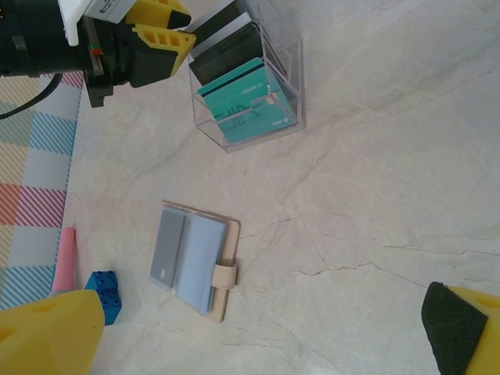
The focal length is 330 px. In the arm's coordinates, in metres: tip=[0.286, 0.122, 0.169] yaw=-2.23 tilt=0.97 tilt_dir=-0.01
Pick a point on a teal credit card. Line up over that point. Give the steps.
Teal credit card: pixel (238, 91)
Going straight down, the gripper lands at: (429, 282)
Error right in the image ≈ -0.129 m
Error up in the image ≈ 0.168 m
Image right, in the arm's axes = (cos(yaw), sin(yaw)) = (cos(-2.23), sin(-2.23)) = (-0.612, -0.790)
Image up, in the arm's axes = (-sin(yaw), cos(yaw)) = (0.790, -0.612)
Move = error right × image right + error up × image up = -0.129 × (-0.612, -0.790) + 0.168 × (0.790, -0.612) = (0.212, -0.001) m
Goal = tip + move = (0.286, 0.122) + (0.212, -0.001) = (0.498, 0.121) m
Length of the move = √(0.212² + (-0.001)²) = 0.212 m
Lined up before moving (within 0.02 m)? 0.212 ≥ 0.02, so no
